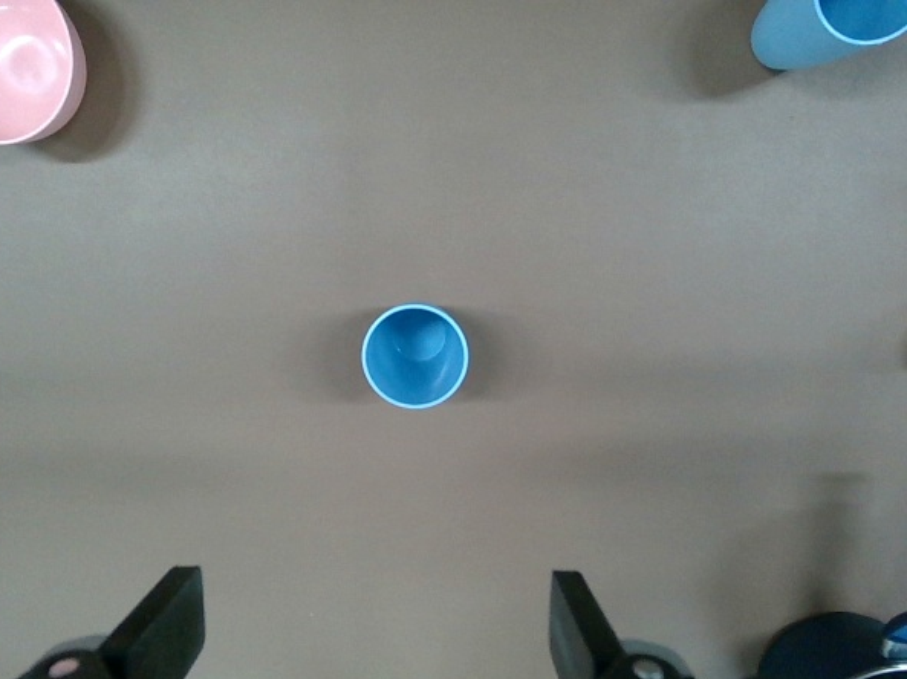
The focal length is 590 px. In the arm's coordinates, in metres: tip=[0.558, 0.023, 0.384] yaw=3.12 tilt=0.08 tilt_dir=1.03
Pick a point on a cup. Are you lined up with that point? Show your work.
Cup: at (415, 347)
Spot straight below the gripper: (421, 357)
Error right in the picture ≈ -0.006 m
Error up in the picture ≈ 0.009 m
Picture right, in the arm's axes = (cos(yaw), sin(yaw)) = (cos(3.12), sin(3.12)) = (-1.000, 0.022)
Picture up, in the arm's axes = (-sin(yaw), cos(yaw)) = (-0.022, -1.000)
Move = error right × picture right + error up × picture up = -0.006 × (-1.000, 0.022) + 0.009 × (-0.022, -1.000) = (0.006, -0.009) m
Goal = tip + move = (0.558, 0.023) + (0.006, -0.009) = (0.564, 0.014) m
Distance to move = √(0.006² + (-0.009)²) = 0.011 m
Lined up (within 0.02 m)? 0.011 < 0.02, so yes
